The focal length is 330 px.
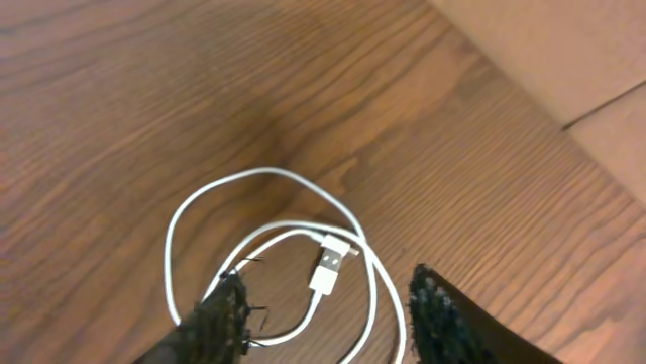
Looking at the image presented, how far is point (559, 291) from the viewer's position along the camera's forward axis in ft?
0.717

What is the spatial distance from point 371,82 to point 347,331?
7.10 inches

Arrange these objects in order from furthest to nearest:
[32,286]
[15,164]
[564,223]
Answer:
[564,223] > [15,164] > [32,286]

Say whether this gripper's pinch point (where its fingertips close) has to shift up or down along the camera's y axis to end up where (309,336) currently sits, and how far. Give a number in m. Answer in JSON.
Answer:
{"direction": "down", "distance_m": 0.058}

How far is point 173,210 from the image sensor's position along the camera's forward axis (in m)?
0.210

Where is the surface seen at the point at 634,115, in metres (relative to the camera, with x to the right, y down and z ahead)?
(0.228, -0.047, 0.235)

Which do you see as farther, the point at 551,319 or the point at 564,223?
the point at 564,223

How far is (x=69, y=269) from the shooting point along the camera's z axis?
0.193 meters

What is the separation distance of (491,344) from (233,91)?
0.230 m

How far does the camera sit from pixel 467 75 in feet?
0.887

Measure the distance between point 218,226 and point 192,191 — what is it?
0.098ft

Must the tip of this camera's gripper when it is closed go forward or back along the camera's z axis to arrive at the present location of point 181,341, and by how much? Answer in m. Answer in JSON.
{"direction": "back", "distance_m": 0.033}

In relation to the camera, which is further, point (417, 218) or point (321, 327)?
point (417, 218)

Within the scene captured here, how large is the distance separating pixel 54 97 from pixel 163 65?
0.249 feet

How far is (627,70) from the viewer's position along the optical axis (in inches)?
8.71

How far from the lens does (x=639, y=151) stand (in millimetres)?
246

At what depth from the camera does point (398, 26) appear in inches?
10.99

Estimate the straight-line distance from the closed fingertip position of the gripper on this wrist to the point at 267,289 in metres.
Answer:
0.115

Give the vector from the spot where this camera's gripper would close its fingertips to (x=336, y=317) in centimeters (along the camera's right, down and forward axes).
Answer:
(1.0, 4.9, 10.5)

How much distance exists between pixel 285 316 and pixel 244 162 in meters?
0.104

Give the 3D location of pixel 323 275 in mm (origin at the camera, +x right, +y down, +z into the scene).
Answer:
(2, 59, 204)

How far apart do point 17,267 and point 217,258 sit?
11.4 cm

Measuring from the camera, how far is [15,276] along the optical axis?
189 millimetres

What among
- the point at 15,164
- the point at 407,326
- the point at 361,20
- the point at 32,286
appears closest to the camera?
the point at 407,326

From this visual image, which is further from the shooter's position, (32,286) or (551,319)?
(551,319)

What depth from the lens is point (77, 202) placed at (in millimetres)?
205

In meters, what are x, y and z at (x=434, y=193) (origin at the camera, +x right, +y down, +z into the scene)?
(0.081, 0.009, 0.233)
